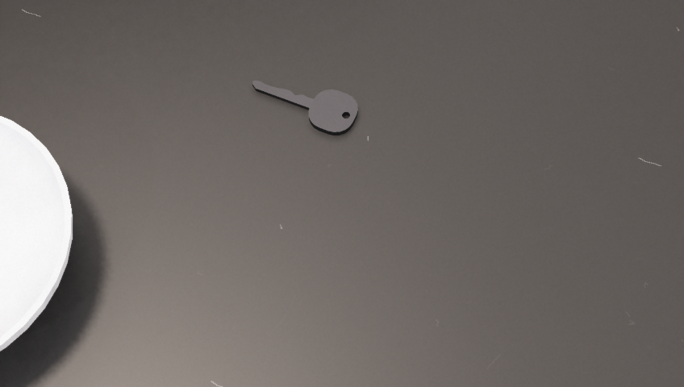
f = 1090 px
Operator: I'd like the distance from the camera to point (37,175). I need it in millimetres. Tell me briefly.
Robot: Close to 520 millimetres.
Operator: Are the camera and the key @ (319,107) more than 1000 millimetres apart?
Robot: no
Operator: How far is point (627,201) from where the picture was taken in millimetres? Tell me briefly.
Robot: 532 millimetres, roughly.
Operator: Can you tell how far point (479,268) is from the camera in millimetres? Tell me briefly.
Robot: Approximately 518 millimetres.
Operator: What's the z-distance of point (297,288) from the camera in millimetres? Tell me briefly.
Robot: Estimated at 515 millimetres.
